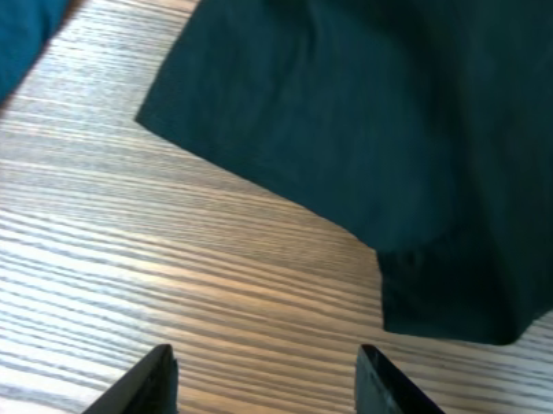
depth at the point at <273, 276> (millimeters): 261
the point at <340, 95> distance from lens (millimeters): 236
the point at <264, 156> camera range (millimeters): 243
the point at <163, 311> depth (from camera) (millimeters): 264
